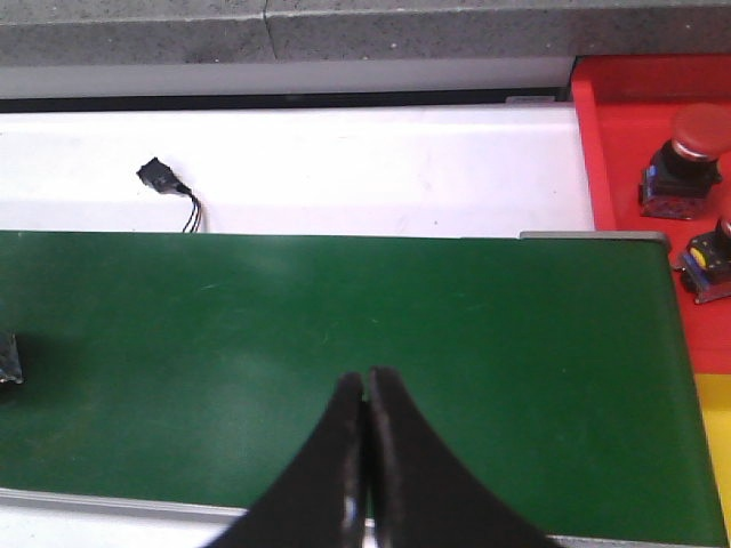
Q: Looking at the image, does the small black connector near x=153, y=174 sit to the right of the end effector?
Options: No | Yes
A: No
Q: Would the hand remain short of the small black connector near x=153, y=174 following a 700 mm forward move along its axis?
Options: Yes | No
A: No
